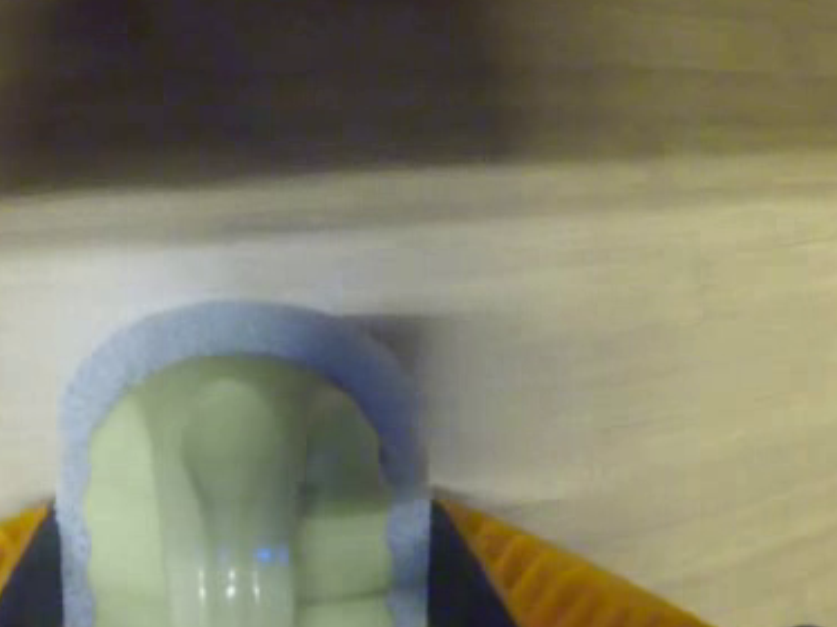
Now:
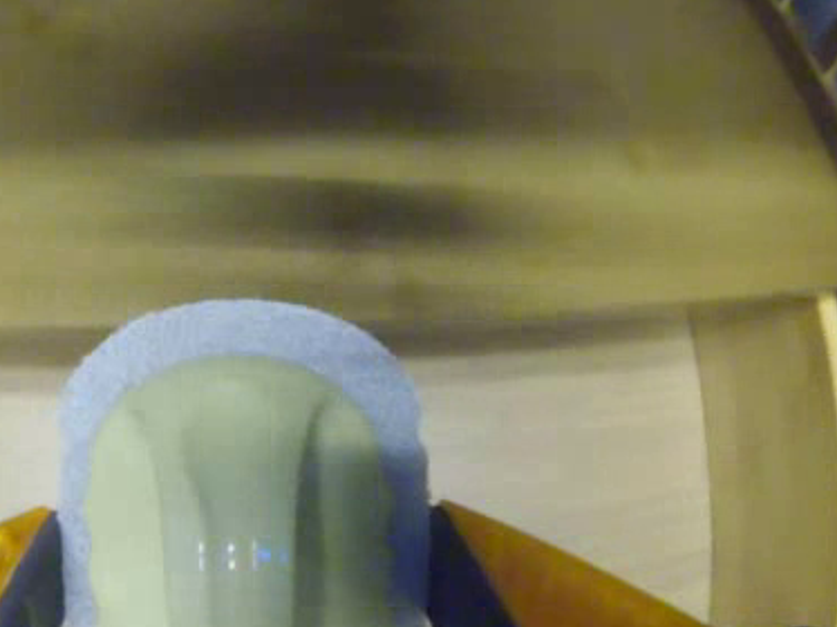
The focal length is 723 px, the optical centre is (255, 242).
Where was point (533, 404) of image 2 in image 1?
[738, 251]
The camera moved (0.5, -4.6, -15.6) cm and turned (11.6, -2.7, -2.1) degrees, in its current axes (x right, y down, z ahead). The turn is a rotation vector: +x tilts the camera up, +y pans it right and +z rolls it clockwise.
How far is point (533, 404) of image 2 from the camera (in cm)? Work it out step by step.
Same point in image 1: (738, 251)
Lens distortion: too large to triangulate
Estimated depth ≈ 30.0 cm
